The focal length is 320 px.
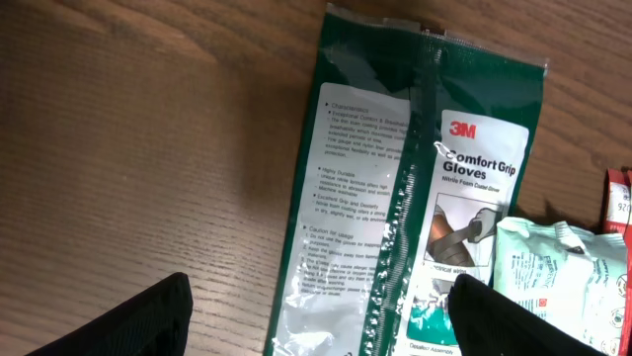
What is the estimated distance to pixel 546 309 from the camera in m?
0.18

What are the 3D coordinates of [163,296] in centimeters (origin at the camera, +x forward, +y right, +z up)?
(8.1, -3.9, -3.0)

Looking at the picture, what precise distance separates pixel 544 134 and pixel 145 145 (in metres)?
0.24

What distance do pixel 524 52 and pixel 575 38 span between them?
36 millimetres

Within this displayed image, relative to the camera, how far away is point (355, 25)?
0.18 meters

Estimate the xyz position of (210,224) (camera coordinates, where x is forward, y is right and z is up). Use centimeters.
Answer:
(18.3, -6.1, -2.6)

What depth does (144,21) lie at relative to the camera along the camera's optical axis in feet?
0.57

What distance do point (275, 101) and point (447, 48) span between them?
0.10m

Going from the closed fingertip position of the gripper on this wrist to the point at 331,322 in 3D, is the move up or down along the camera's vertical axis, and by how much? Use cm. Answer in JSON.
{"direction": "down", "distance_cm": 4.9}

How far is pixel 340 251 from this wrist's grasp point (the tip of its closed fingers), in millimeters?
87

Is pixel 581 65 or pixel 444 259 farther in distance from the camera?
pixel 581 65

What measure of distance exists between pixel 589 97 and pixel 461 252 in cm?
13.4

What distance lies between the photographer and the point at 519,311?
0.07 m

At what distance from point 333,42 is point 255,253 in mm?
129

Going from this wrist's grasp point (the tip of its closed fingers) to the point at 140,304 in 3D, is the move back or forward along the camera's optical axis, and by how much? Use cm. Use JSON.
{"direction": "back", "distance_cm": 2.3}

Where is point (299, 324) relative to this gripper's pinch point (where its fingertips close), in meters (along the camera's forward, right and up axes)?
(0.088, -0.010, -0.050)

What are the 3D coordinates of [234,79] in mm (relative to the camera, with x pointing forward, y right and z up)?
(181, -47, 56)

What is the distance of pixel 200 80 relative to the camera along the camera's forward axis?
17.9cm

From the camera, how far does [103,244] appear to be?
0.18 m

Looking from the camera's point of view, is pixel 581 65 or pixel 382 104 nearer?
pixel 382 104

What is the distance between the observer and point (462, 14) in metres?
0.19

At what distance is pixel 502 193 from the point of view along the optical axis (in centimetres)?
18.7

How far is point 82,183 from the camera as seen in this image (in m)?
0.17

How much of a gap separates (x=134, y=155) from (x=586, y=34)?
0.28m
